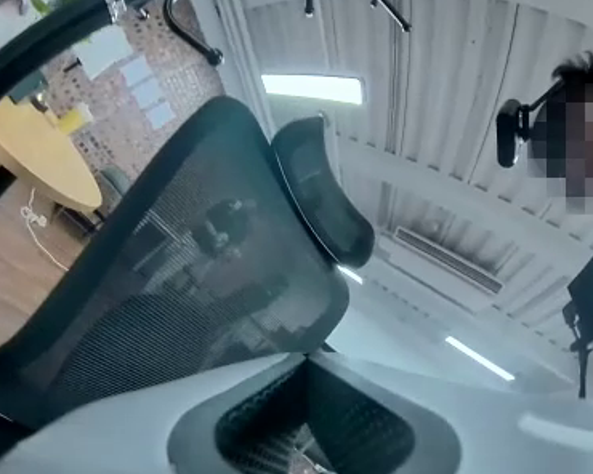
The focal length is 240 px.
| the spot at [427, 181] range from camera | 81.6 in |
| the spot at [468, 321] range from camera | 112.4 in |
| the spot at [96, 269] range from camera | 8.3 in |
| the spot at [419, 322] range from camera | 143.4 in |
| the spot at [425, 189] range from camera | 81.7 in |
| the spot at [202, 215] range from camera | 11.9 in |
